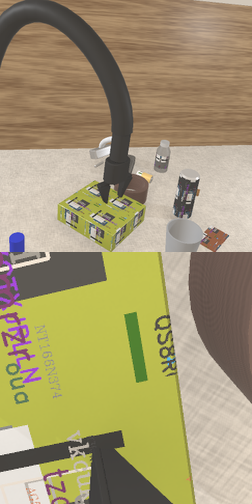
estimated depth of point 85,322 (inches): 4.0
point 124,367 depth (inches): 4.2
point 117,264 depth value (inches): 3.9
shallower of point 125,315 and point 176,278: point 125,315
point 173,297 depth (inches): 6.1
